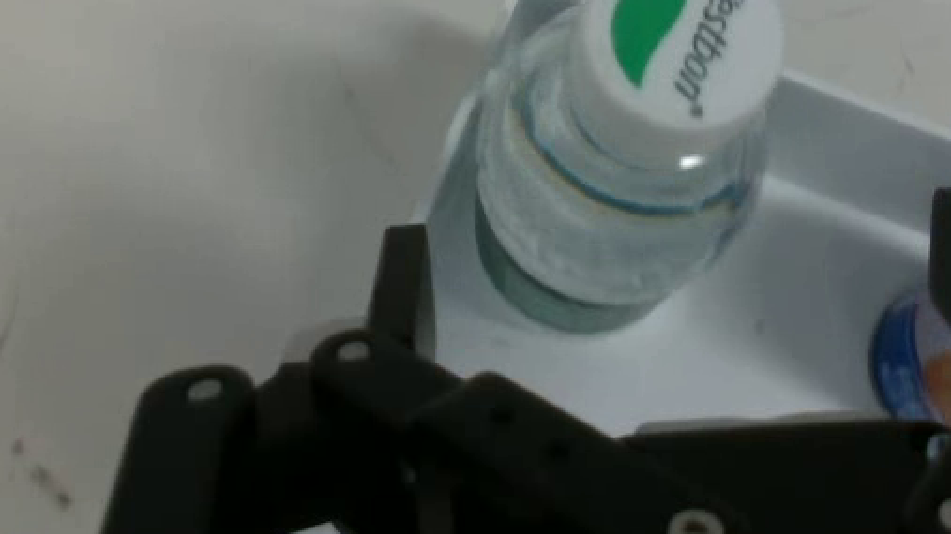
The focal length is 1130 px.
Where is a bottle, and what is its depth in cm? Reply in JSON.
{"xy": [621, 126], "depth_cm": 17.2}
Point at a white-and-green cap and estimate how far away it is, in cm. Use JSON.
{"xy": [676, 47], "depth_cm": 16.8}
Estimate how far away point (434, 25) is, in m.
0.37
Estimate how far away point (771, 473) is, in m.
0.11
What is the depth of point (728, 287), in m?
0.35
